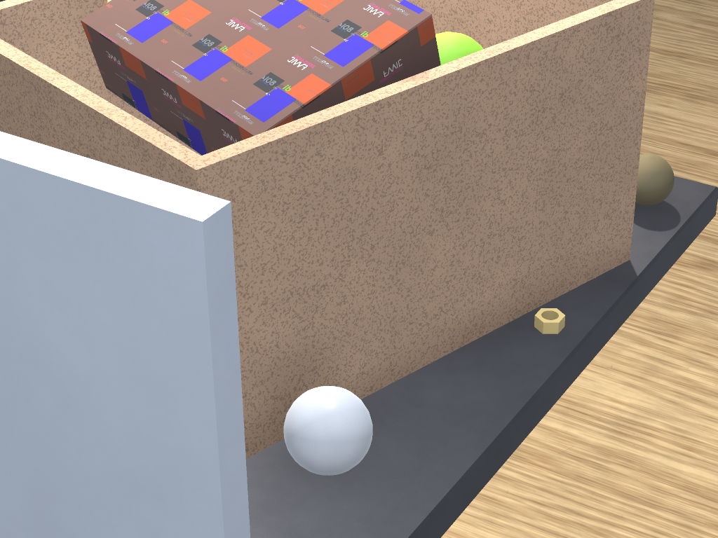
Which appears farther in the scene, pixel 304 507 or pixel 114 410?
pixel 304 507

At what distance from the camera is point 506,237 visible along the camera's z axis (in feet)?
3.656

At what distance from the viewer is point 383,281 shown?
3.424 feet

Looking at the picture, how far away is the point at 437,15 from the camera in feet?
4.217

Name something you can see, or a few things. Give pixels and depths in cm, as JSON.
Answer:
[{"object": "ball", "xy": [653, 180], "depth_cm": 127.7}, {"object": "nut", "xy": [550, 321], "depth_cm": 113.9}]

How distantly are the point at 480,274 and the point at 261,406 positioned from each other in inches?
7.76

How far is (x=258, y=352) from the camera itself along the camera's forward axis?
3.248ft

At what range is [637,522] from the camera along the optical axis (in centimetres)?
195.7

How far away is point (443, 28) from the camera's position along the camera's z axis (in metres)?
1.286

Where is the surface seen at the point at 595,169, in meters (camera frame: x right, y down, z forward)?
(0.173, -0.073, 1.153)

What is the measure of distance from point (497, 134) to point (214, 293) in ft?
1.430

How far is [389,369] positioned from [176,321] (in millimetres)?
419

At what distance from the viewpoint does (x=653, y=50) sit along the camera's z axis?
319.3 cm

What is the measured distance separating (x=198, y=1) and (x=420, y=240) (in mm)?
223

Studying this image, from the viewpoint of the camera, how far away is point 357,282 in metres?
1.026

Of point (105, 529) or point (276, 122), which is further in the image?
point (276, 122)

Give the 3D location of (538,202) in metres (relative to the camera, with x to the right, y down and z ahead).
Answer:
(0.128, -0.047, 1.123)

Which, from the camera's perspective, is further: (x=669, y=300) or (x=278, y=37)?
(x=669, y=300)
